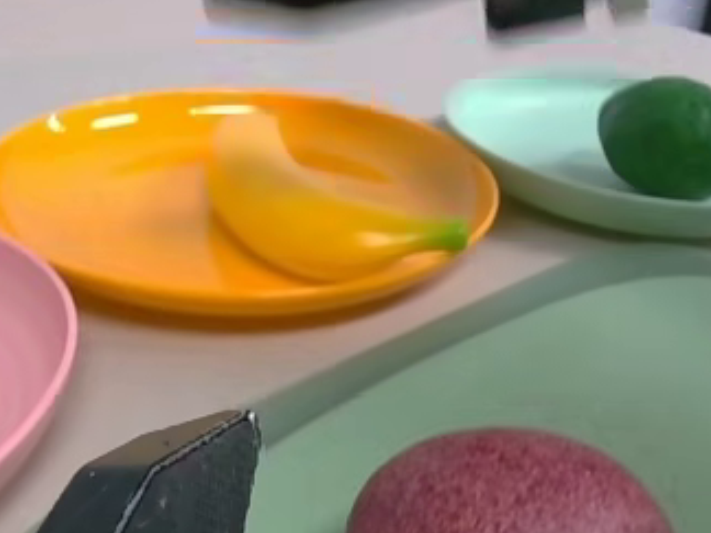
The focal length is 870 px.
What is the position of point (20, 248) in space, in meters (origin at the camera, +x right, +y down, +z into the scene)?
(-0.102, -0.004, 0.284)

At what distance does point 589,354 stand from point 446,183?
0.421 ft

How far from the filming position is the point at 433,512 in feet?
0.466

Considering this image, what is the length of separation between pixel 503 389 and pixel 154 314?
118 mm

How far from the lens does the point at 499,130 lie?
0.461m

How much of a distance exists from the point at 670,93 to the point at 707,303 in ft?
0.378

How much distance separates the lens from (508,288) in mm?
321

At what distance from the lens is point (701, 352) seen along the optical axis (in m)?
0.281

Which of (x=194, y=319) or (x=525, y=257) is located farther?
(x=525, y=257)

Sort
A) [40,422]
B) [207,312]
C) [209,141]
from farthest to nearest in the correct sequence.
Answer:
[209,141] → [207,312] → [40,422]

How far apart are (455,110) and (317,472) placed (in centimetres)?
27.3

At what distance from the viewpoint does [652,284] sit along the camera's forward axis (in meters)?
0.326

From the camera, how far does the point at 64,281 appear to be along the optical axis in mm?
293

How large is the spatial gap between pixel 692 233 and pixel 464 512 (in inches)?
10.22

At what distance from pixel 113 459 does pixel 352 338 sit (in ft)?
0.687

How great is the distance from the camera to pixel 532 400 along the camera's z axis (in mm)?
253

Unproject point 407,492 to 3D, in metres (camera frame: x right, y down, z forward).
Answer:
(0.009, 0.040, 0.149)

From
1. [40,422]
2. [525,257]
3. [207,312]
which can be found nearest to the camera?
[40,422]

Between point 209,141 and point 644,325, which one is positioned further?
point 209,141

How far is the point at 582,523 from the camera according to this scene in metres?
0.137

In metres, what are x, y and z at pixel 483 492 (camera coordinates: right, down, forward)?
(0.022, 0.038, 0.141)

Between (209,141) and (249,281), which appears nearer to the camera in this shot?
(249,281)

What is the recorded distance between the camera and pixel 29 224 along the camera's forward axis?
328 mm
